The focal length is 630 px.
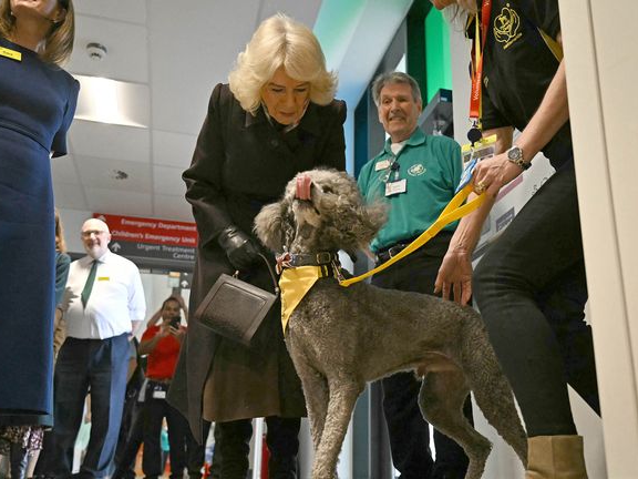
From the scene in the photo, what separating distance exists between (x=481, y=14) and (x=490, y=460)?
5.43 ft

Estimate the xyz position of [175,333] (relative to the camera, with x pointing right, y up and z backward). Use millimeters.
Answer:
(-1187, -774, -5152)

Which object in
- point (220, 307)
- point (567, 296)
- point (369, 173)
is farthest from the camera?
point (369, 173)

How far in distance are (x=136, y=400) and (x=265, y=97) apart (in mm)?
4164

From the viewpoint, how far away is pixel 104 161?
22.7 feet

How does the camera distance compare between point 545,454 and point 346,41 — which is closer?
point 545,454

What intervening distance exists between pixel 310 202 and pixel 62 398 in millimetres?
2907

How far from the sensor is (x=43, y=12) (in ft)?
6.44

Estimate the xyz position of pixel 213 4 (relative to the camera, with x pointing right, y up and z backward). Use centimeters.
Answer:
(-73, 162, -431)

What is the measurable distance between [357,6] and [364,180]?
7.93 feet

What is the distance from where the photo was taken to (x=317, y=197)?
63.8 inches

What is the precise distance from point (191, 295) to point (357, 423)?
3.09m

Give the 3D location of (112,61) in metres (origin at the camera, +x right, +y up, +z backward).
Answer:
(-1.66, 1.43, -4.99)

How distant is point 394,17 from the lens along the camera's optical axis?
461 cm

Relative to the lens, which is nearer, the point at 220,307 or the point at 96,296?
the point at 220,307

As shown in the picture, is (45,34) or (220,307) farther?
(45,34)

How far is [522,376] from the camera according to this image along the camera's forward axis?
3.64 ft

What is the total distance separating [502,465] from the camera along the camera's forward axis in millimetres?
2222

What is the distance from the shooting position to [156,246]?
8.80 metres

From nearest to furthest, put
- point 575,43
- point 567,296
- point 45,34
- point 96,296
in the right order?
point 575,43
point 567,296
point 45,34
point 96,296

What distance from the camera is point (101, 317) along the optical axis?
412 centimetres

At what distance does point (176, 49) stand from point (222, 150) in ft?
10.6

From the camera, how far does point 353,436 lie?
15.3ft
